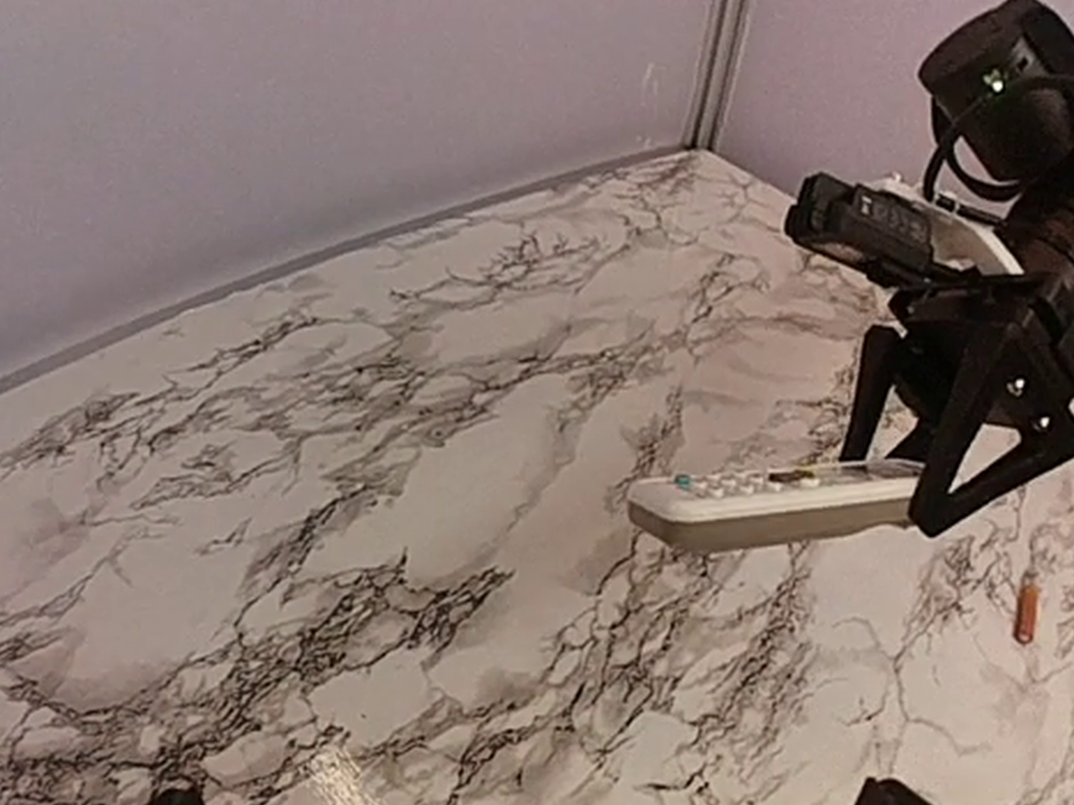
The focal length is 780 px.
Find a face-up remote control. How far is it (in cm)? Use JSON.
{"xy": [736, 510], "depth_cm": 24.4}
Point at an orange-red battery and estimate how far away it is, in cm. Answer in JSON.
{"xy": [1029, 598], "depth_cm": 41.0}
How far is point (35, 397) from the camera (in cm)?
46.2
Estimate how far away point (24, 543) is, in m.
0.380
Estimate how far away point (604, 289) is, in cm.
60.7
